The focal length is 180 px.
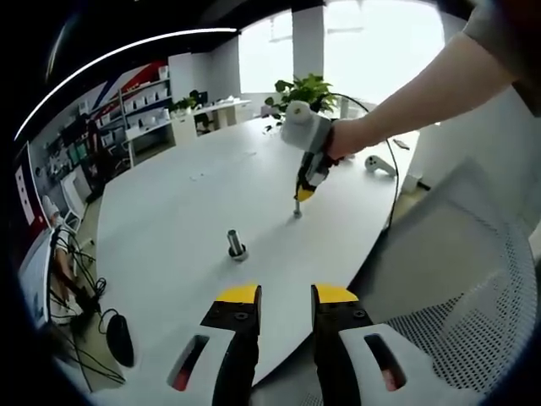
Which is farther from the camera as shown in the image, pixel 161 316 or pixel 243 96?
pixel 243 96

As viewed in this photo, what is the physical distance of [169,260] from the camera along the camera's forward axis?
1.035 ft

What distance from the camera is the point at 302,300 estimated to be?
25.9 centimetres

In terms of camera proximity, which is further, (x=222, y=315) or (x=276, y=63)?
(x=276, y=63)

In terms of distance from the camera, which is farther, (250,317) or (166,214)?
(166,214)

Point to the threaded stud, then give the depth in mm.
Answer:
[297, 207], 401 mm

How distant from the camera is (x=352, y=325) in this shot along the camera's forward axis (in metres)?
0.063

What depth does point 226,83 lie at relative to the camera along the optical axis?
3983 mm

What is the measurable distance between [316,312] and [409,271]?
0.231 meters

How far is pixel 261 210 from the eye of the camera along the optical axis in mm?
440

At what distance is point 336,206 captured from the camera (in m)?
0.441

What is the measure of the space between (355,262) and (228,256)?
24.6 cm

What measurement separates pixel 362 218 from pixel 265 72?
13.305 feet

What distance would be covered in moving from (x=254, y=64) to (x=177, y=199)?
13.767 ft

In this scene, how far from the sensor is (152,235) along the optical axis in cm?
37.1

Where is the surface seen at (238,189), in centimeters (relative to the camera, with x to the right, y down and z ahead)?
(-13.1, -4.9, 51.6)

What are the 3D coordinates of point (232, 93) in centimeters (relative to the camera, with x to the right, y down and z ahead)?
(-140.4, -308.2, 404.9)

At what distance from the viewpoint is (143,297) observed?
23.9 cm
